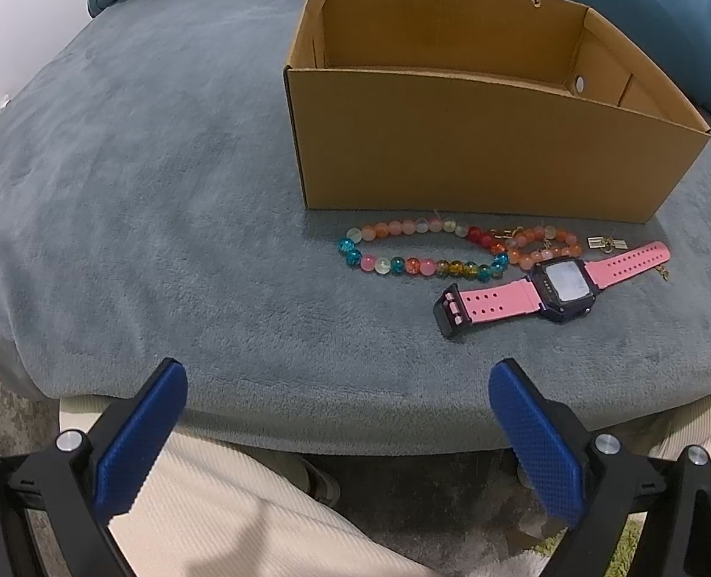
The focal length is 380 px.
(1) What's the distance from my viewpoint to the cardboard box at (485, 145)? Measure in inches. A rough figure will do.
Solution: 8
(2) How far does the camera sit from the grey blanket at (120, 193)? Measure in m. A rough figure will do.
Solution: 0.27
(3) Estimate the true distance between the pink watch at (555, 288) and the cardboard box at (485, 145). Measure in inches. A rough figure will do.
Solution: 4
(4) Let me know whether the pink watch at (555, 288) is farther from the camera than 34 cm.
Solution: No.
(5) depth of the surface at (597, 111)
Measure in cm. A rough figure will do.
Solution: 17
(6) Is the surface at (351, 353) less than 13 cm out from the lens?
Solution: No.
